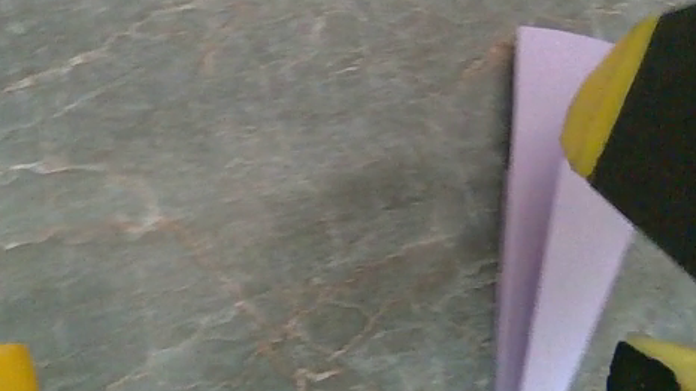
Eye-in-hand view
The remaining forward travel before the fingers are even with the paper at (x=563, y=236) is 124 mm.
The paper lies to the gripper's right.
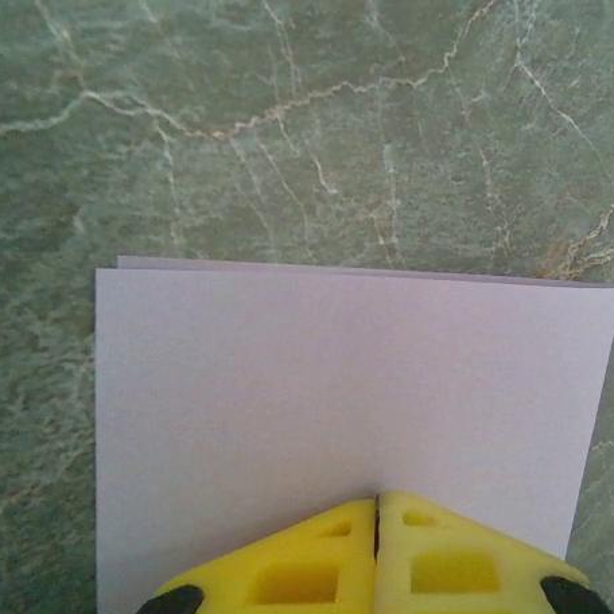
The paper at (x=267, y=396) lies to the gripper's left.
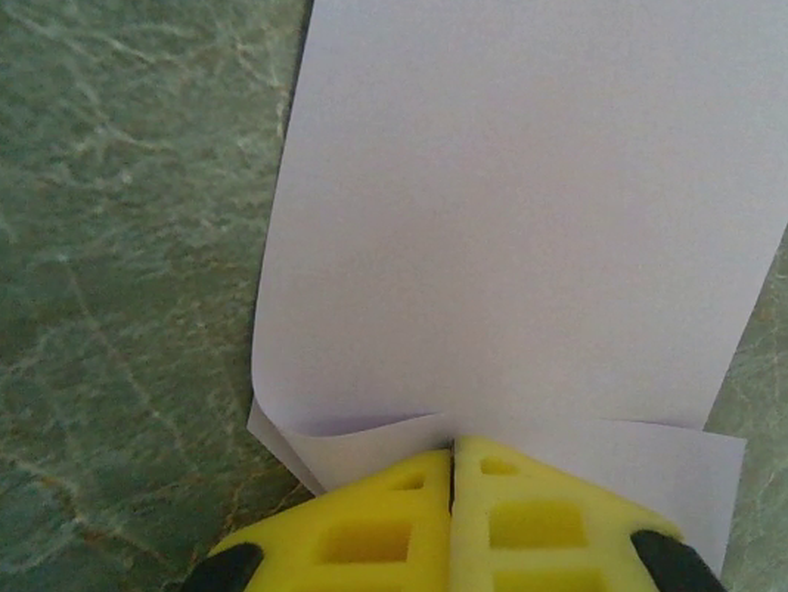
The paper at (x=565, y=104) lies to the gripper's right.
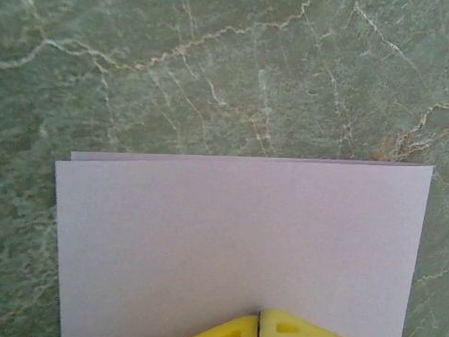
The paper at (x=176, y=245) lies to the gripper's left.
